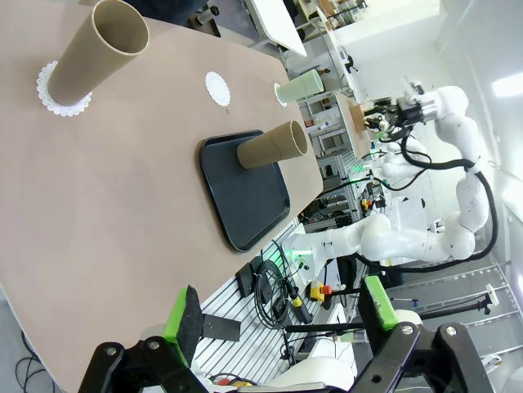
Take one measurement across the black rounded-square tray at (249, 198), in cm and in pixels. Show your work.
Actual size ~ 26.3 cm
Edge pixels: (228, 135), (263, 235)
Size in the image = sqrt((263 - 228)**2 + (235 - 135)**2) = 106 px
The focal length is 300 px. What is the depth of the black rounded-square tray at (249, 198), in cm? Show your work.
Depth = focal length * actual size / size in the image = 300 * 26.3 / 106 = 74.4 cm
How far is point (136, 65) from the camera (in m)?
0.494
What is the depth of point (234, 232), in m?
0.647
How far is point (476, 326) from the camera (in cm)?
279.0
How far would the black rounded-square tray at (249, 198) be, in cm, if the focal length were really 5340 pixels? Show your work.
Depth = focal length * actual size / size in the image = 5340 * 26.3 / 106 = 1324.9 cm
